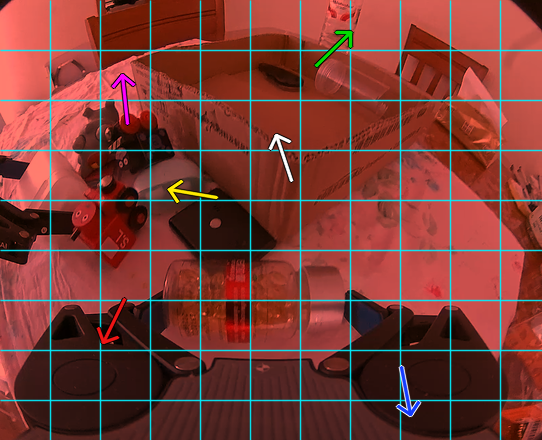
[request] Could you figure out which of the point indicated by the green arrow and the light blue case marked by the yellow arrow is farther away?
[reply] the point indicated by the green arrow
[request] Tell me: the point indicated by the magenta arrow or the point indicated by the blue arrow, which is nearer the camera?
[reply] the point indicated by the blue arrow
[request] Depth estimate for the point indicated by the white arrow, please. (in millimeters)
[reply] ~225 mm
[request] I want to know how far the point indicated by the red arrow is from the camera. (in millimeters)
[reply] ~57 mm
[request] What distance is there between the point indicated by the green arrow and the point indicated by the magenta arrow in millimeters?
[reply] ~433 mm
